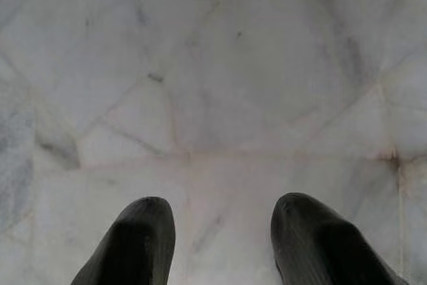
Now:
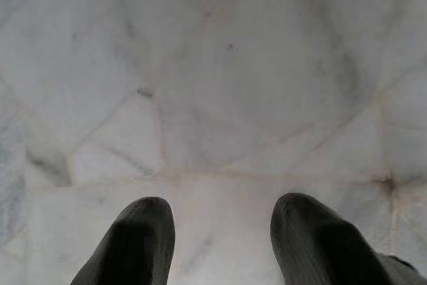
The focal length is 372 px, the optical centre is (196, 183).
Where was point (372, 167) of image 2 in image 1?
[378, 145]
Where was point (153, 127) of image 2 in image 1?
[164, 110]
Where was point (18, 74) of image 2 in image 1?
[29, 61]
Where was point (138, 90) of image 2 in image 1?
[149, 75]
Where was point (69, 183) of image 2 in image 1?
[78, 166]
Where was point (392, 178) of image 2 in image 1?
[397, 156]
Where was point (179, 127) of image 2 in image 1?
[189, 109]
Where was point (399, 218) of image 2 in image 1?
[406, 194]
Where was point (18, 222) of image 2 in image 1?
[25, 206]
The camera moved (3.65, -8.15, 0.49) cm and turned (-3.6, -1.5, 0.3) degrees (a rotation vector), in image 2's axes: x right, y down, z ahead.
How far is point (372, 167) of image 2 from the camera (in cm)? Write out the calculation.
Same point in image 1: (378, 145)
Lens distortion: small
With the camera's turn undone = (378, 145) rotated by (3.6, 1.5, -0.3) degrees = (392, 120)
Disparity in y = 120 - 167 = -47 px
Pixels from centre = 120 - 183 = -63 px
Depth = (focal length * move down - pixels from centre * move ahead) / disparity = (372 * (-8.15) - (-63) * 0.49) / (-47) = (-3031.8 - (-30.87)) / (-47) = -3000.93 / (-47) = 63.8 cm
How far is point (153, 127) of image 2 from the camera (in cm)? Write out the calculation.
Same point in image 1: (164, 110)
Lens distortion: small
With the camera's turn undone = (164, 110) rotated by (3.6, 1.5, -0.3) degrees = (173, 86)
Disparity in y = 86 - 127 = -41 px
Pixels from centre = 86 - 183 = -97 px
Depth = (focal length * move down - pixels from centre * move ahead) / disparity = (372 * (-8.15) - (-97) * 0.49) / (-41) = (-3031.8 - (-47.53)) / (-41) = -2984.27 / (-41) = 72.8 cm
